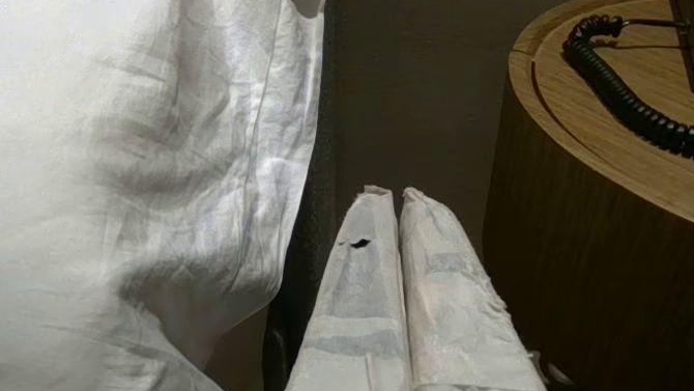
> Work out whether the point at [203, 189] or the point at [46, 188] is the more distant one.
the point at [203, 189]
> What's the camera depth reading for the point at [391, 15] (centimetres)?
73.8 cm
> Which one is deeper in the image, the point at [185, 380] or the point at [611, 234]?
the point at [611, 234]
> Are the camera and the point at [673, 196] separated by more than 73 cm? Answer yes or no.
no
> what is distance of the point at [94, 136] to the camera
Report lengths in centimetres.
28.9 cm
